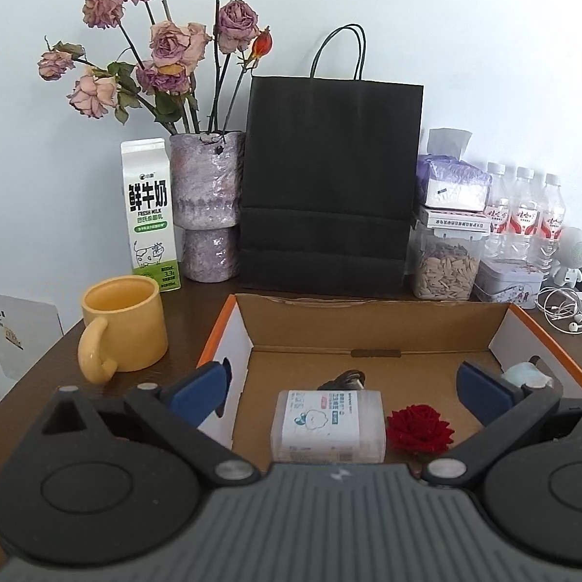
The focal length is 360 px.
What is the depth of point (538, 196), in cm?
59.9
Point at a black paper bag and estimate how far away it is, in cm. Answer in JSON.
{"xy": [330, 184], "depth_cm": 51.6}
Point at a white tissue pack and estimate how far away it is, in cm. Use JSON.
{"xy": [328, 424], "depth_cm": 25.0}
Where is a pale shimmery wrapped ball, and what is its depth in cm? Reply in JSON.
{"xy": [524, 376], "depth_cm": 29.3}
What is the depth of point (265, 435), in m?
0.293
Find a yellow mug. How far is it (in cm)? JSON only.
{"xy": [123, 325], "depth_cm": 31.9}
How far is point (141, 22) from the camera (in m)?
0.487
